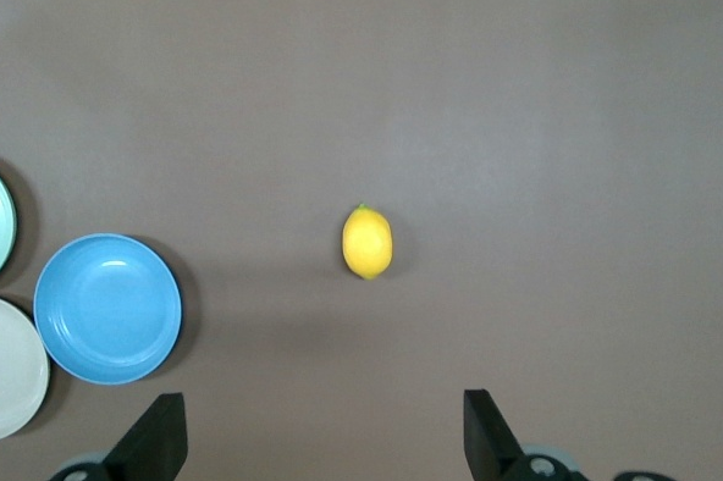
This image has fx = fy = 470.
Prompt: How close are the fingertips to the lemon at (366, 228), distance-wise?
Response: Around 40.0 cm.

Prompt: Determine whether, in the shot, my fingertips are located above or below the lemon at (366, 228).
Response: Below.

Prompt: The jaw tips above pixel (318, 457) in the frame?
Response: Yes.

